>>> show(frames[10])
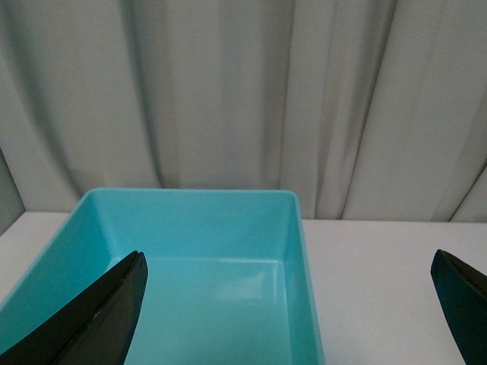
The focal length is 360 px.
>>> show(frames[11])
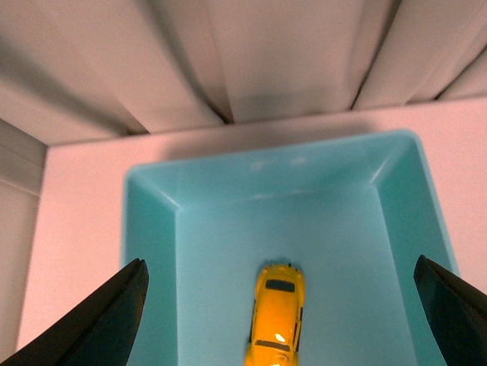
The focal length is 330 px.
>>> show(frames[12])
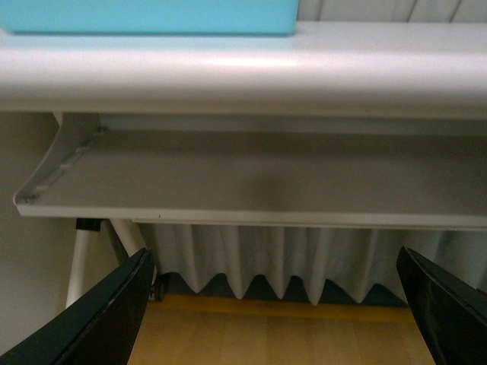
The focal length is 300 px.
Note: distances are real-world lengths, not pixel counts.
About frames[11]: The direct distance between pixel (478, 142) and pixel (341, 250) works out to 200mm.
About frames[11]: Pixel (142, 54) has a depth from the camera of 248mm.
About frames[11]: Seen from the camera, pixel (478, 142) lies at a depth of 367mm.
